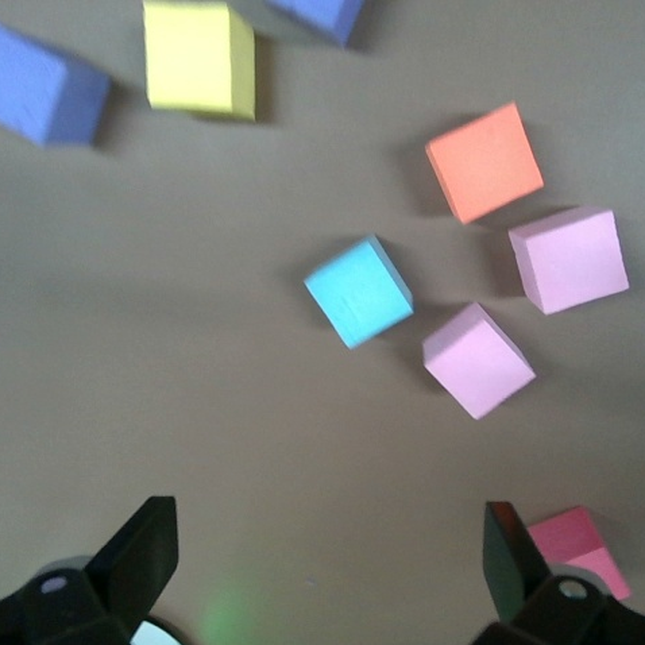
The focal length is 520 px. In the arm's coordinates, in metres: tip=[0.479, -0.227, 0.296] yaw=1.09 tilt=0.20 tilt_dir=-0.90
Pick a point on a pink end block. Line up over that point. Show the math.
Pink end block: at (568, 539)
Where the gripper would land: (377, 322)
Gap right in the picture ≈ 0.171 m
Gap up in the picture ≈ -0.214 m
Picture right, in the arm's axes = (cos(yaw), sin(yaw)) = (cos(1.09), sin(1.09)) = (0.462, 0.887)
Picture up, in the arm's axes = (-sin(yaw), cos(yaw)) = (-0.887, 0.462)
Move = gap right × picture right + gap up × picture up = 0.171 × (0.462, 0.887) + (-0.214) × (-0.887, 0.462) = (0.269, 0.053) m
Goal = tip + move = (0.479, -0.227) + (0.269, 0.053) = (0.748, -0.174) m
Length of the move = √(0.269² + 0.053²) = 0.274 m
Already lined up (within 0.02 m)? 0.274 ≥ 0.02, so no
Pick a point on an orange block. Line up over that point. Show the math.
Orange block: at (485, 165)
Where the gripper would land: (377, 322)
Gap right in the picture ≈ 0.077 m
Gap up in the picture ≈ 0.114 m
Picture right, in the arm's axes = (cos(yaw), sin(yaw)) = (cos(1.09), sin(1.09)) = (0.462, 0.887)
Picture up, in the arm's axes = (-sin(yaw), cos(yaw)) = (-0.887, 0.462)
Move = gap right × picture right + gap up × picture up = 0.077 × (0.462, 0.887) + 0.114 × (-0.887, 0.462) = (-0.066, 0.121) m
Goal = tip + move = (0.479, -0.227) + (-0.066, 0.121) = (0.413, -0.106) m
Length of the move = √((-0.066)² + 0.121²) = 0.138 m
Already lined up (within 0.02 m)? 0.138 ≥ 0.02, so no
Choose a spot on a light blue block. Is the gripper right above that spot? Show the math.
Light blue block: at (358, 289)
Where the gripper would land: (377, 322)
Gap right in the picture ≈ -0.014 m
Gap up in the picture ≈ 0.025 m
Picture right, in the arm's axes = (cos(yaw), sin(yaw)) = (cos(1.09), sin(1.09)) = (0.462, 0.887)
Picture up, in the arm's axes = (-sin(yaw), cos(yaw)) = (-0.887, 0.462)
Move = gap right × picture right + gap up × picture up = -0.014 × (0.462, 0.887) + 0.025 × (-0.887, 0.462) = (-0.029, -0.001) m
Goal = tip + move = (0.479, -0.227) + (-0.029, -0.001) = (0.450, -0.228) m
Length of the move = √((-0.029)² + (-0.001)²) = 0.029 m
Lined up (within 0.02 m)? 0.029 ≥ 0.02, so no
